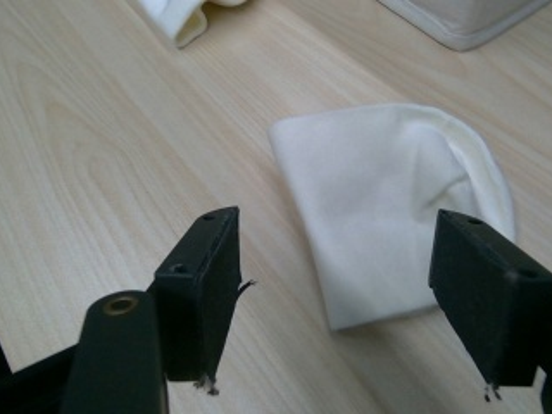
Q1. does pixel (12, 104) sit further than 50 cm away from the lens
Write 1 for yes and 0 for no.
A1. 0

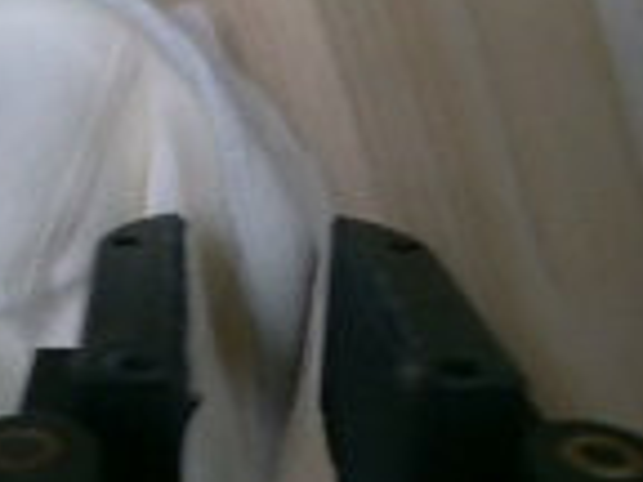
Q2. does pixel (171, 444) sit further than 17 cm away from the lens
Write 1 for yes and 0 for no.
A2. 0

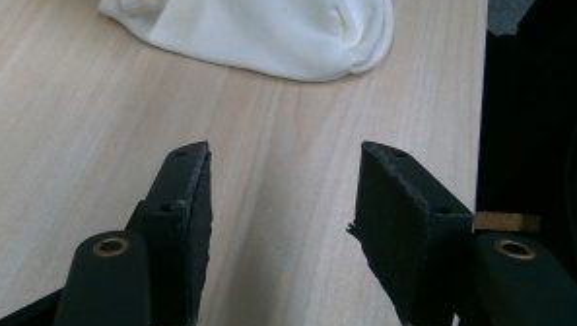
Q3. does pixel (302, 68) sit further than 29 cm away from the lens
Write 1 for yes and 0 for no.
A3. 0

